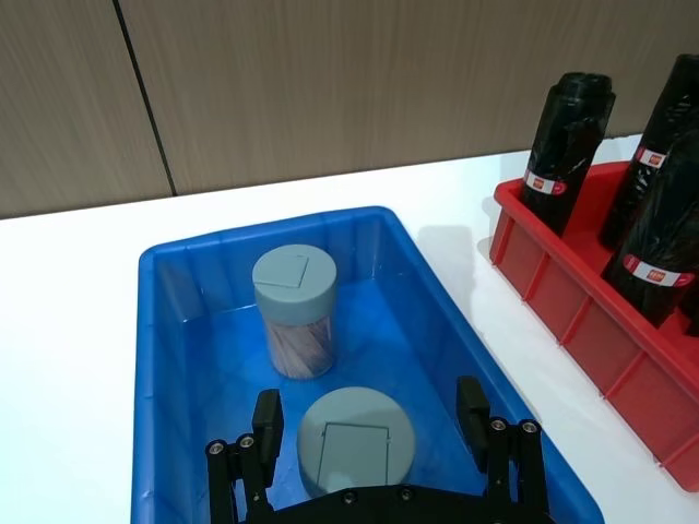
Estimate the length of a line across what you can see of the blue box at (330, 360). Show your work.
Actual size ≈ 17.7 cm
Edges: (137, 382), (482, 344)
Size in pixels = √((482 - 137)² + (382 - 344)²) = 347 px
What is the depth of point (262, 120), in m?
0.429
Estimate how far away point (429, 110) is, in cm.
47.9
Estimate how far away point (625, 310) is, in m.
0.252
